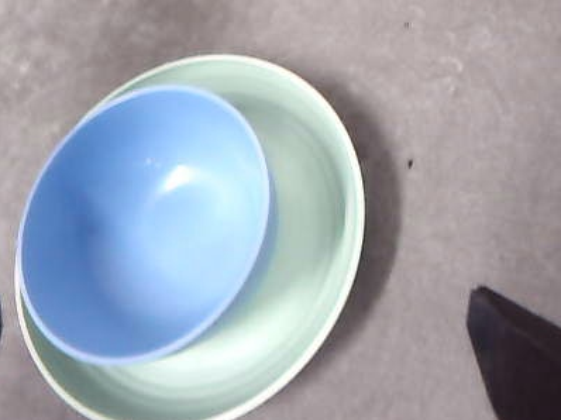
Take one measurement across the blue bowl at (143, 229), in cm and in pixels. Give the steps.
Real size: about 13.4 cm
Edge pixels: (55, 343), (232, 107)
Size in the image = sqrt((232 - 55)^2 + (343 - 107)^2) = 295 px
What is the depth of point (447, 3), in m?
0.343
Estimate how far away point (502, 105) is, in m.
0.308
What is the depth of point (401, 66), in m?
0.339
